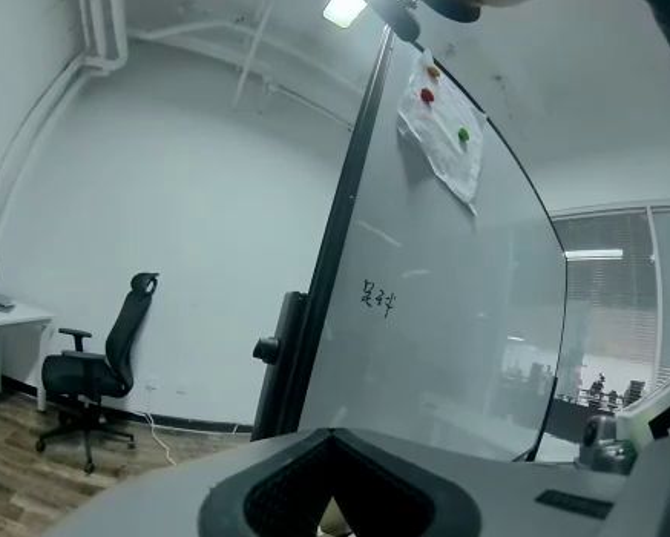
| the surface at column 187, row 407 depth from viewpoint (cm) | 149 |
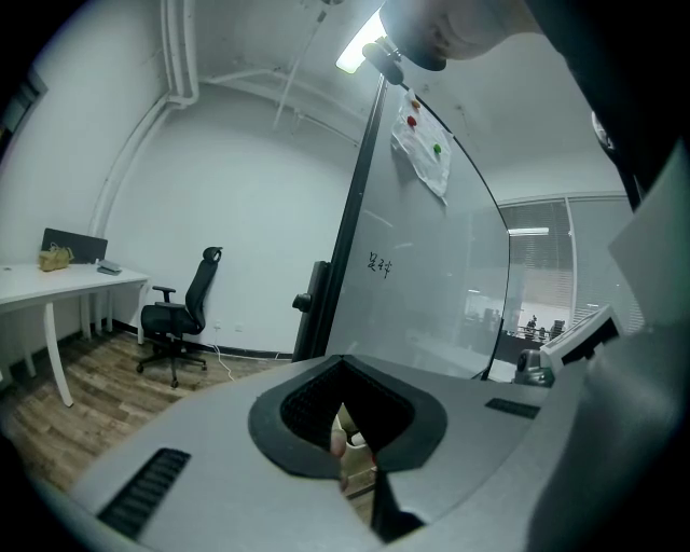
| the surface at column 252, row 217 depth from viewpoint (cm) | 166 |
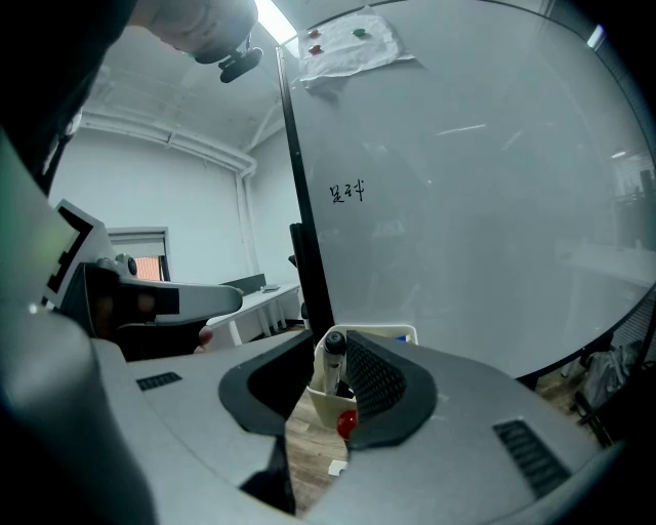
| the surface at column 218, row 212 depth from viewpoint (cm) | 200 |
